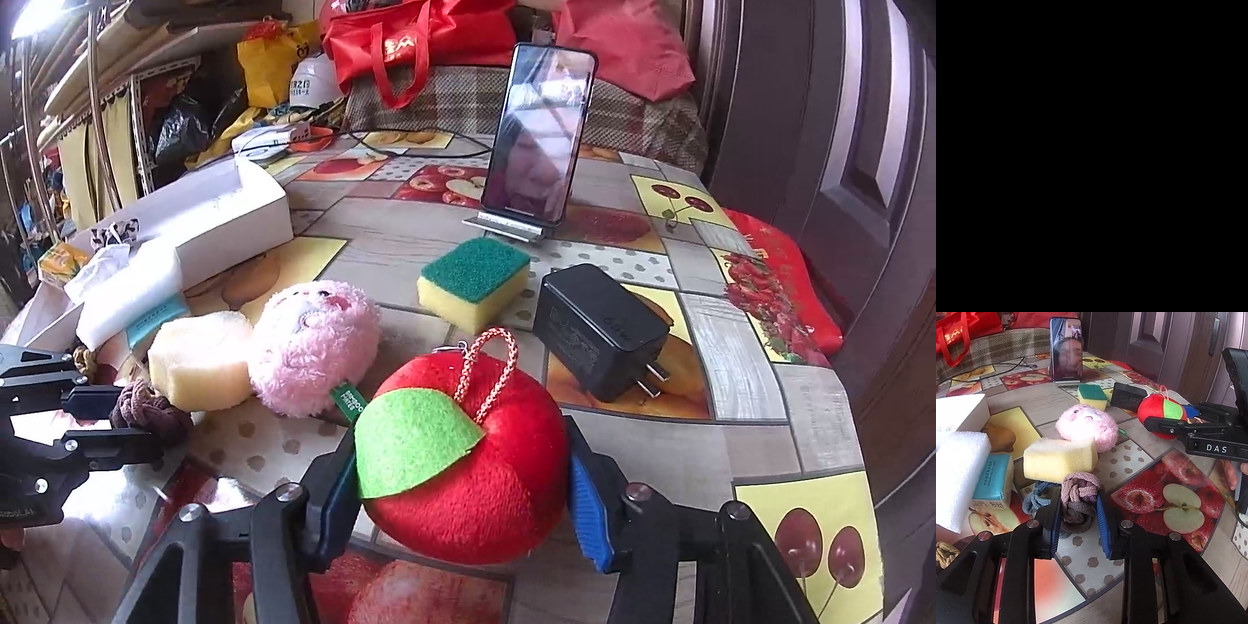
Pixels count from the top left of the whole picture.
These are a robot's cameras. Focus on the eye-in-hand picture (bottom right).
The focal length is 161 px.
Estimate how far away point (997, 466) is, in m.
0.129
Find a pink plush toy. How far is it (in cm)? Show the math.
Position in the image: (1088, 426)
Endpoints: (1061, 415), (1117, 438)
Span in the image = √((1117 − 1061)² + (438 − 415)²) = 61 px
Real span ≈ 6.8 cm
Distance from the camera = focal length × real span / span in the image = 161 × 6.8 / 61 = 17.9 cm
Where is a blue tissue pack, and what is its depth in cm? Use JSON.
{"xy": [994, 478], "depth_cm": 12.0}
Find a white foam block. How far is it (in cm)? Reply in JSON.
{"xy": [947, 478], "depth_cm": 9.1}
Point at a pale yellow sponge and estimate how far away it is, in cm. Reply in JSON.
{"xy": [1060, 460], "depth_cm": 12.1}
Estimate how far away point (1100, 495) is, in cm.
10.6
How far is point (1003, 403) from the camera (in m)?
0.263
